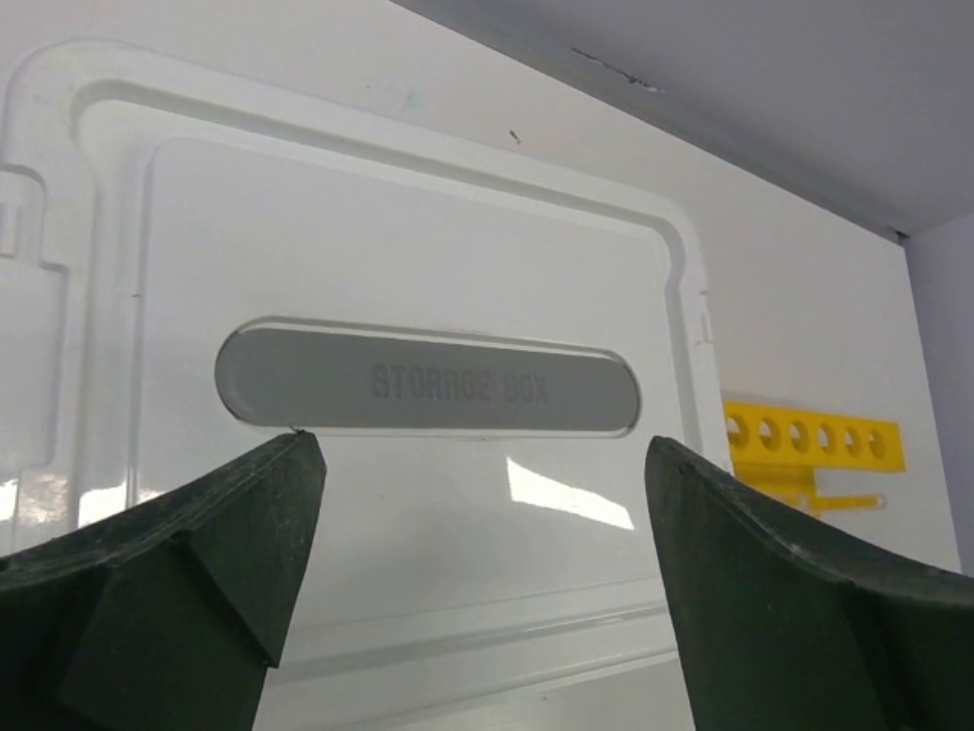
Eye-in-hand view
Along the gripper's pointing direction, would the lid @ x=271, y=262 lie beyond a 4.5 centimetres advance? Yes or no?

Yes.

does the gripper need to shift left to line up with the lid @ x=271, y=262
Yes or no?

Yes.

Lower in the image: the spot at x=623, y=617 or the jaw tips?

The spot at x=623, y=617.

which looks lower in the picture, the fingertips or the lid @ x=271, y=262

The fingertips.

